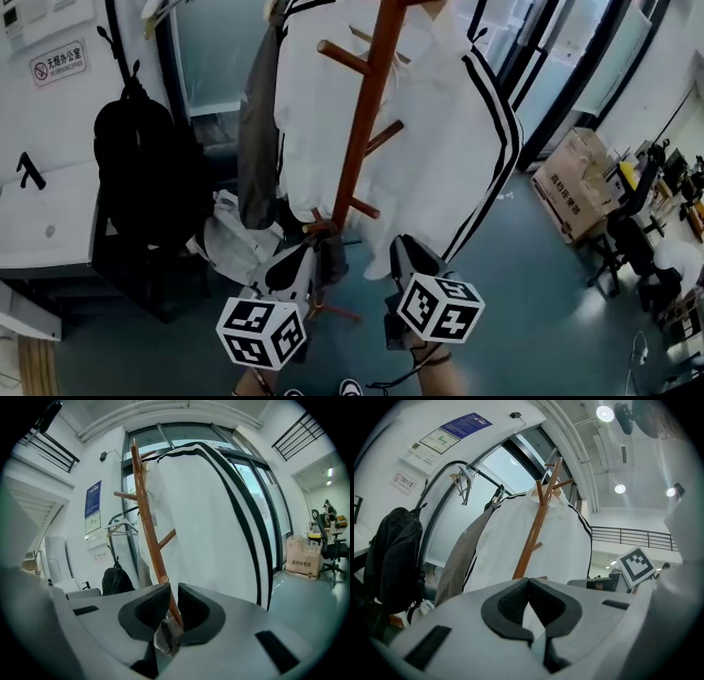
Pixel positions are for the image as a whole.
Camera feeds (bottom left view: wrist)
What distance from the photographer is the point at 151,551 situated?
238 millimetres

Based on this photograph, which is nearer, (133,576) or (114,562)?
(114,562)

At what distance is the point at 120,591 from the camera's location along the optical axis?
520mm

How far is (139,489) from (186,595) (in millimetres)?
306

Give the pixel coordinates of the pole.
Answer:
(145, 504)

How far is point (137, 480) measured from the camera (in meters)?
0.233

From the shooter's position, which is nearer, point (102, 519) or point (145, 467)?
point (145, 467)

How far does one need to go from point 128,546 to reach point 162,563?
91.6 cm

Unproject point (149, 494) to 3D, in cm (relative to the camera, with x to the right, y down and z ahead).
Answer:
(-8.2, -16.0, 24.5)

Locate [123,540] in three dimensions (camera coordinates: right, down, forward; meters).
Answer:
(-0.614, -0.035, 0.890)

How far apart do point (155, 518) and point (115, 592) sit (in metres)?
0.656

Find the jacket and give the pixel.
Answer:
(202, 521)

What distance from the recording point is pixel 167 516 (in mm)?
257

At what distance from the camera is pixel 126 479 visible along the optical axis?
1.088 meters

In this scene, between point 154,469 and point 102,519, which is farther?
point 102,519

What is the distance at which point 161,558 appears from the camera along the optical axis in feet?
0.794

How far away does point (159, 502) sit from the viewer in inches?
9.71

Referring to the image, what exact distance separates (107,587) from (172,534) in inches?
31.19

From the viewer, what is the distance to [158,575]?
0.239 metres
